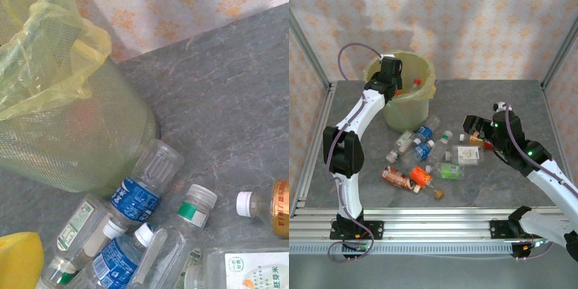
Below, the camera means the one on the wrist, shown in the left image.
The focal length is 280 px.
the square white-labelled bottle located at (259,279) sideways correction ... 8 cm to the right
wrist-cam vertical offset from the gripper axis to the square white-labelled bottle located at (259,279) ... 18 cm down
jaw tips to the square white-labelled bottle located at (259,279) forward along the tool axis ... 12 cm
